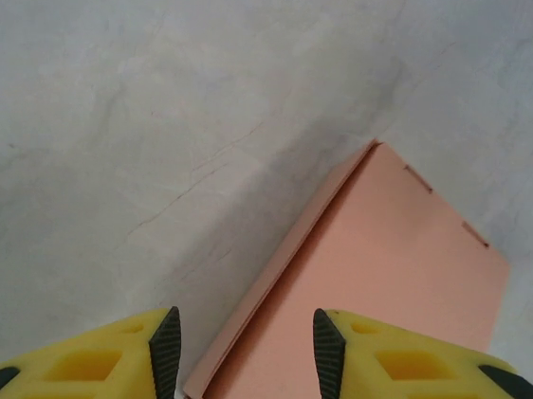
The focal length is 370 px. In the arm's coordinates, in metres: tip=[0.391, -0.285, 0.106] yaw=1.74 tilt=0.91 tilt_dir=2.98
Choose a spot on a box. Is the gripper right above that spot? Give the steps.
Box: pixel (377, 248)
Spot straight below the gripper: (172, 334)
Gap right in the image ~ 0.083 m
Gap up in the image ~ 0.036 m
Image right, in the arm's axes = (cos(yaw), sin(yaw)) = (cos(1.74), sin(1.74)) = (-0.168, 0.986)
Image up, in the arm's axes = (-sin(yaw), cos(yaw)) = (-0.986, -0.168)
Move = gap right * image right + gap up * image up = 0.083 * (-0.168, 0.986) + 0.036 * (-0.986, -0.168) = (-0.049, 0.076) m
New position = tip + move = (0.391, -0.285) + (-0.049, 0.076) = (0.342, -0.209) m
Distance to move = sqrt((-0.049)**2 + 0.076**2) = 0.090 m
Lined up (within 0.02 m)? 0.090 >= 0.02, so no
